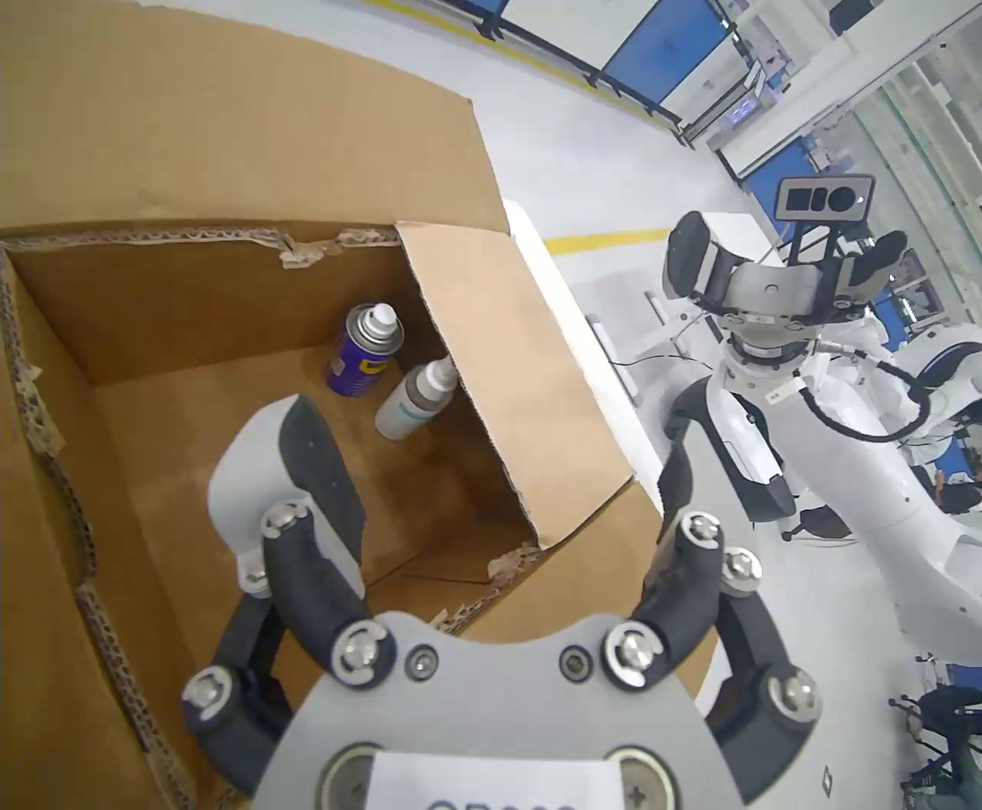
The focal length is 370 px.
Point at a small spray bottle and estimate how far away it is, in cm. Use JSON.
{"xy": [424, 392], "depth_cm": 27.3}
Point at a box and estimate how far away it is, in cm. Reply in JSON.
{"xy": [209, 186], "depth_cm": 17.6}
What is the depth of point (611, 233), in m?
2.309
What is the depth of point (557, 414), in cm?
26.2
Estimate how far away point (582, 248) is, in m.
2.021
